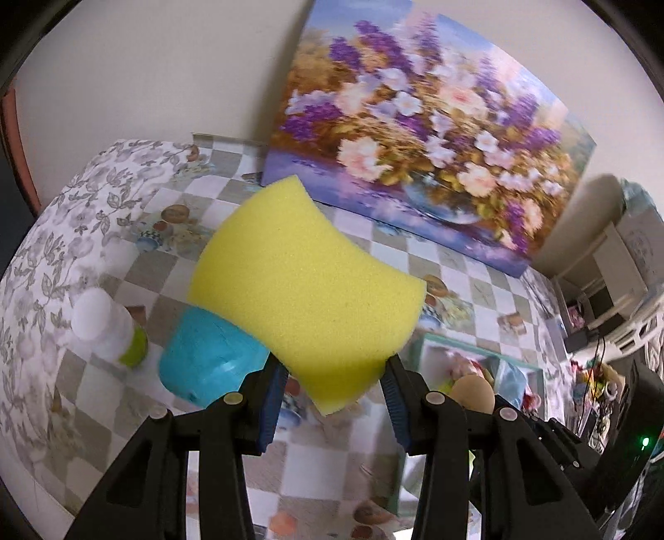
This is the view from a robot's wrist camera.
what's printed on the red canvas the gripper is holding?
It's not holding a canvas; it's holding a sponge.
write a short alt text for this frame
A black robot gripper holds a sponge above a patterned tablecloth, with a floral painting leaning against the wall.
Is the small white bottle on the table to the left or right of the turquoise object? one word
Left
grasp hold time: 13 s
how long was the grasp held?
The grasp was held for 13 s.
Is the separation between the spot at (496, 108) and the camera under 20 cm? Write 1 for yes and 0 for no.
0
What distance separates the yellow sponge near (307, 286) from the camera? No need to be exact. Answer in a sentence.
The yellow sponge near (307, 286) lies at roughly 10 cm from the camera.
